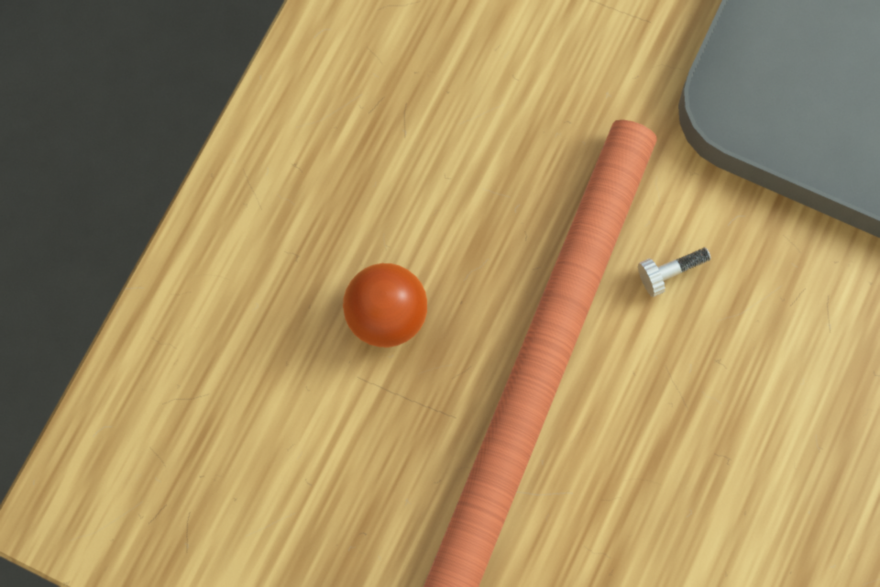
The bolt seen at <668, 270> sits 836 mm from the camera.
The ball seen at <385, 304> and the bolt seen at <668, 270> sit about 150 mm from each other.
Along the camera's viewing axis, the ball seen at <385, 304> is 800 mm out.
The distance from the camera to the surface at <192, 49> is 1790 mm.
